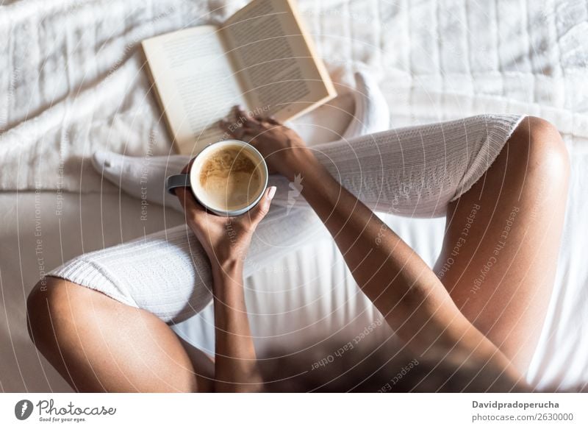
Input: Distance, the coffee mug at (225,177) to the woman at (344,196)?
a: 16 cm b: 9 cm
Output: a: 16 cm
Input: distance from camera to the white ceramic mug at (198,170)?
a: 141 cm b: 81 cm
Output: b: 81 cm
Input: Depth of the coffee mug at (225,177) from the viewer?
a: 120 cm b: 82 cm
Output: b: 82 cm
